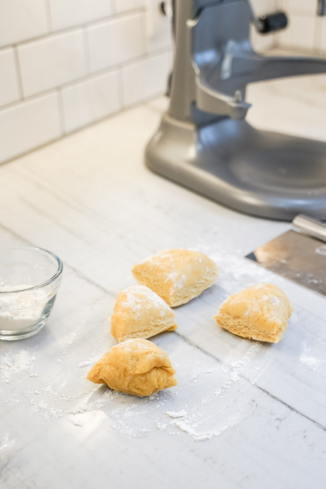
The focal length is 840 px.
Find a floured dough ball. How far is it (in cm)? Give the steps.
Pixel: (135, 368)
Opposite edges: (92, 368), (175, 370)
Apparent size = √((175 - 92)² + (370 - 368)²) = 83 px
Real size ≈ 8.0 cm
Depth = focal length · real size / apparent size = 840 · 8.0 / 83 = 81.0 cm
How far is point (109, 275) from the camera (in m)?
0.961
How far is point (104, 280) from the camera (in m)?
0.954
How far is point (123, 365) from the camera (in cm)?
81.0
